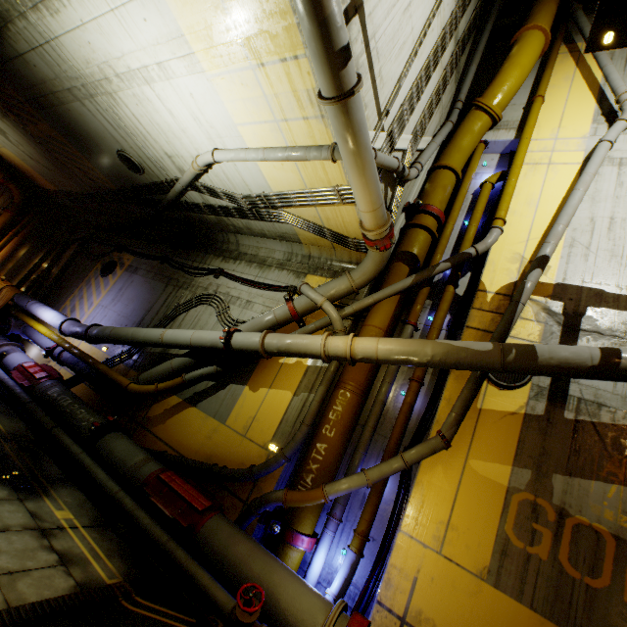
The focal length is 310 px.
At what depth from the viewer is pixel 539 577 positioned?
4.48 meters

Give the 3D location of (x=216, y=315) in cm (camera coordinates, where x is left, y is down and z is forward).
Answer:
(288, 7, 925)

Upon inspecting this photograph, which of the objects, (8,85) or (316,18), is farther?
(8,85)

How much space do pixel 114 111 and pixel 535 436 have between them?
11.3 meters

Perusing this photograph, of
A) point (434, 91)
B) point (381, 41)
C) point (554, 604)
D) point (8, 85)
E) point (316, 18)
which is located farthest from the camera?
point (8, 85)

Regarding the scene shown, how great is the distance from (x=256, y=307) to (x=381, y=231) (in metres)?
4.36

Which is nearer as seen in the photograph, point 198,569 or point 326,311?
point 198,569

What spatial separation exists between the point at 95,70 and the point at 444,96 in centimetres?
886

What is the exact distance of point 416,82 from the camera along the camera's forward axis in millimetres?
6969

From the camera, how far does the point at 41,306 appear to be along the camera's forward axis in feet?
36.1

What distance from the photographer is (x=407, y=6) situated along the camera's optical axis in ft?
19.8

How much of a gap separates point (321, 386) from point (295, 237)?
434 centimetres

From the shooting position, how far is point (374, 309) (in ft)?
24.0

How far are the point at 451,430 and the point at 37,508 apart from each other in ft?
21.5

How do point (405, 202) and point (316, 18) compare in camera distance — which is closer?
point (316, 18)

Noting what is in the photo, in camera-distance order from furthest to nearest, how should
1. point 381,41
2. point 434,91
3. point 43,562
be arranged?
point 434,91 → point 381,41 → point 43,562

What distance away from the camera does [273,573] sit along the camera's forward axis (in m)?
4.65

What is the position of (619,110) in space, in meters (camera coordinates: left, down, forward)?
(-7.29, -4.84, 7.46)

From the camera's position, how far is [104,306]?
11734 mm

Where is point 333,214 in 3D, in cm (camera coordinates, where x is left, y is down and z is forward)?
(-46, -229, 722)

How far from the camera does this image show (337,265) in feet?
28.3

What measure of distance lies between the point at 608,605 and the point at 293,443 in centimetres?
501

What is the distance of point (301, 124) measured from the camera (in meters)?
5.49
